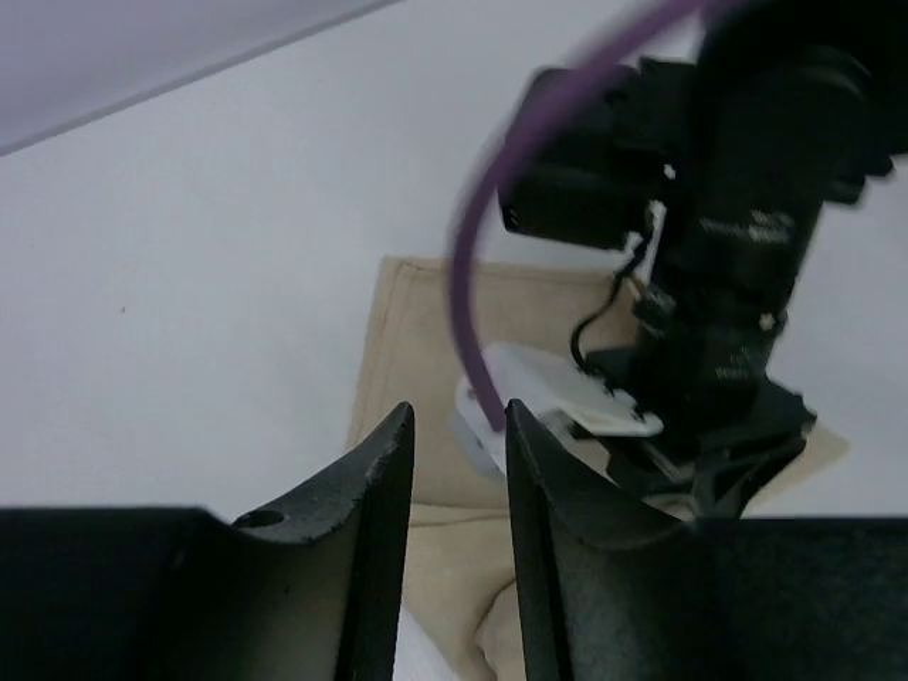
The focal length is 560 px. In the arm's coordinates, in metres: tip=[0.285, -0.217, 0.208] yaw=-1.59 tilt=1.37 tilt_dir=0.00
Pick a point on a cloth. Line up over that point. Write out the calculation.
Cloth: at (458, 580)
Going straight down, the gripper lands at: (481, 535)
Offset right in the picture ≈ -0.014 m
Offset up in the picture ≈ -0.024 m
Picture right, in the arm's axes = (cos(yaw), sin(yaw)) = (cos(-1.59), sin(-1.59)) = (-0.019, -1.000)
Picture up, in the arm's axes = (-sin(yaw), cos(yaw)) = (1.000, -0.019)
Move = offset right × picture right + offset up × picture up = -0.014 × (-0.019, -1.000) + (-0.024) × (1.000, -0.019) = (-0.024, 0.014) m
Target = tip + move = (0.285, -0.217) + (-0.024, 0.014) = (0.261, -0.203) m
Distance to move = √((-0.024)² + 0.014²) = 0.028 m
Lined up already (within 0.02 m)? 0.028 ≥ 0.02, so no
